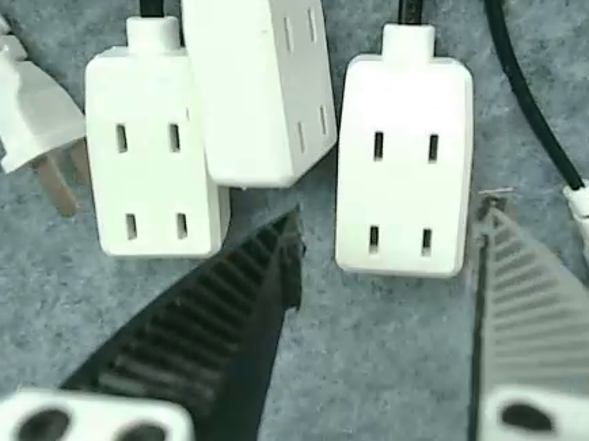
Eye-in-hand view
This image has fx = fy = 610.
socket (x, y):
(403, 151)
